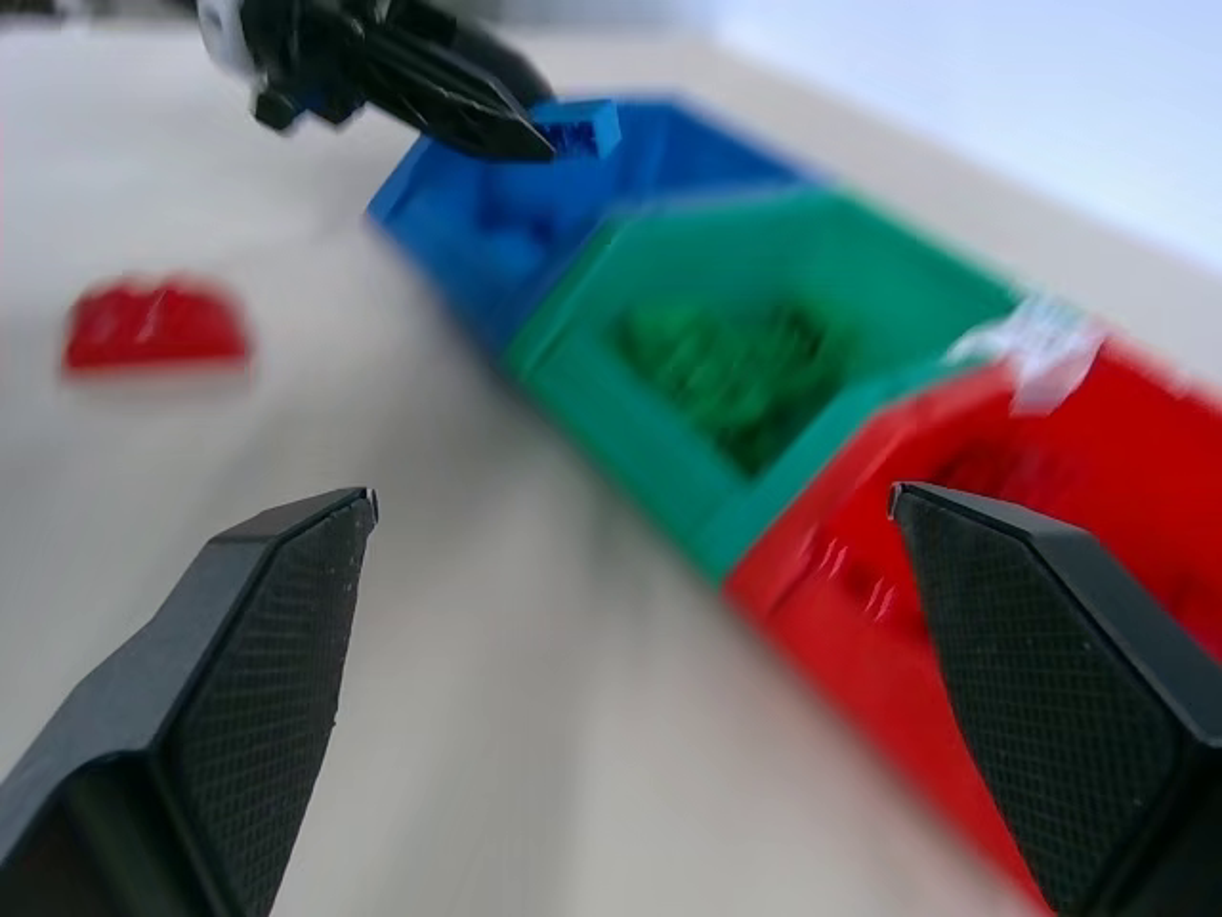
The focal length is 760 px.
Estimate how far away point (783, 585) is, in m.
0.206
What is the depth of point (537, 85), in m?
0.259
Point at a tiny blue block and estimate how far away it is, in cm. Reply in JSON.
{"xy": [485, 253], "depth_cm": 29.7}
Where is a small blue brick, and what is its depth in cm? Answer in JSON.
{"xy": [583, 128], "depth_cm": 24.6}
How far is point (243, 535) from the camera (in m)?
0.073
